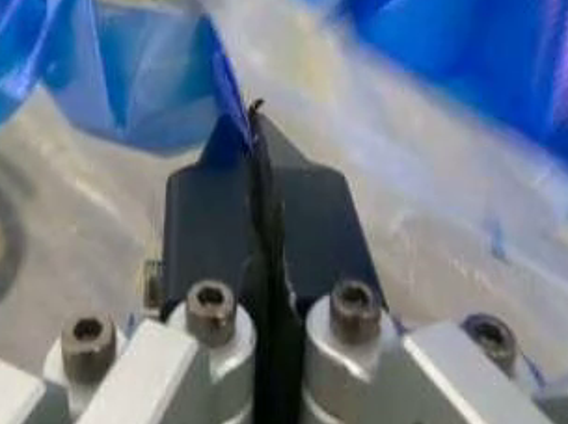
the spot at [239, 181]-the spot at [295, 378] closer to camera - the spot at [295, 378]
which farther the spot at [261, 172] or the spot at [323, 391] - the spot at [261, 172]
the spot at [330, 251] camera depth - 104 millimetres
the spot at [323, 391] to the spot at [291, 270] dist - 15 millimetres
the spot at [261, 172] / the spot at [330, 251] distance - 25 millimetres
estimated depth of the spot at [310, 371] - 91 millimetres
